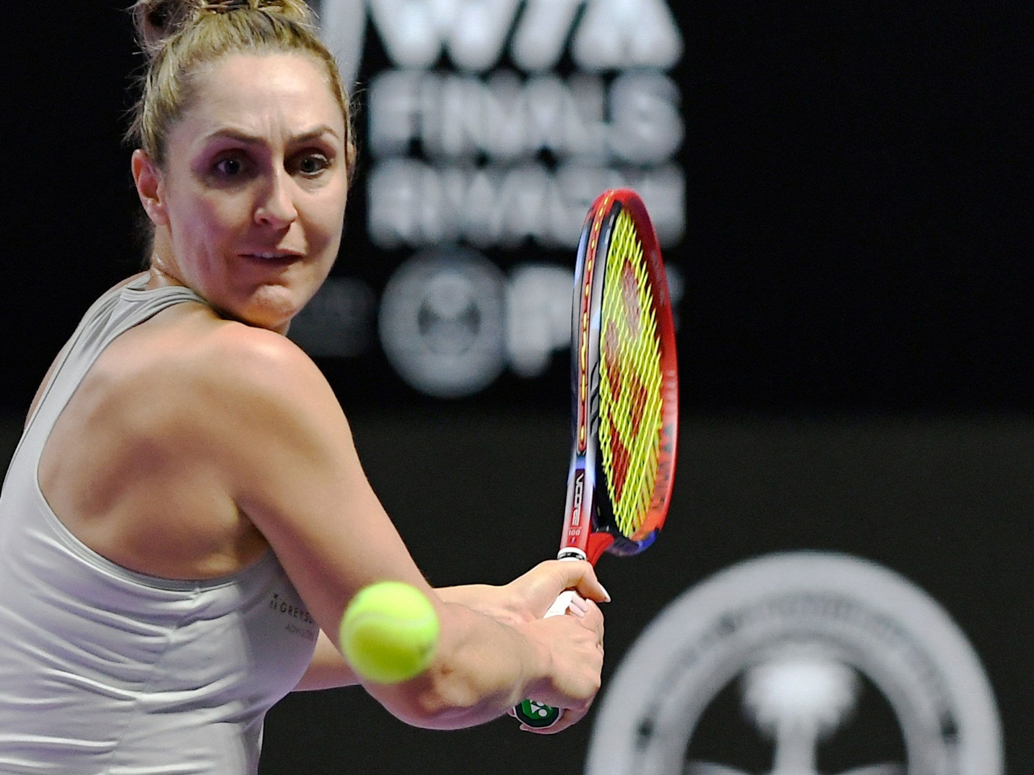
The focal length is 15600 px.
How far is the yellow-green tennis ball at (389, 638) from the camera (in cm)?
1100.6
